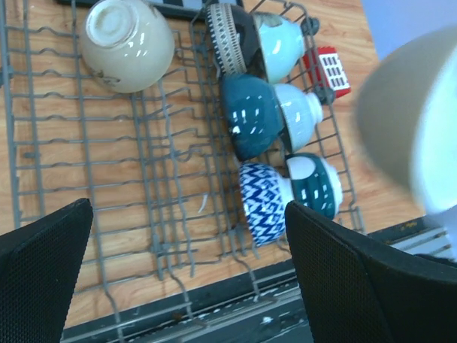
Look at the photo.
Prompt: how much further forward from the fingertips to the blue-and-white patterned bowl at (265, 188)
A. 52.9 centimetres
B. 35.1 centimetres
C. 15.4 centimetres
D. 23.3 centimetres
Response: C

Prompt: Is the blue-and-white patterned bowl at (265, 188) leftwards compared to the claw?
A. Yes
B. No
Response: B

